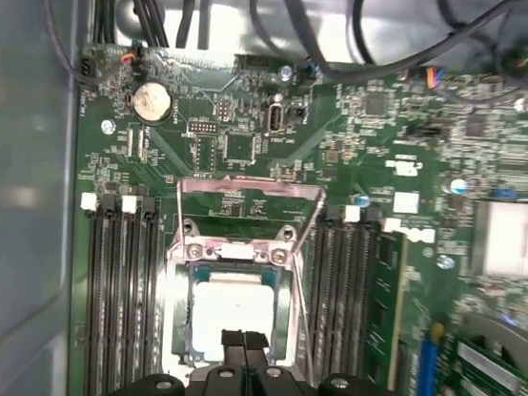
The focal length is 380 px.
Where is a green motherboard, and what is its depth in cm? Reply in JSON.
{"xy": [344, 190], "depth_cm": 21.4}
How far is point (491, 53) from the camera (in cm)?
22.1
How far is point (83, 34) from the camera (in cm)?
20.7
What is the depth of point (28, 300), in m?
0.168
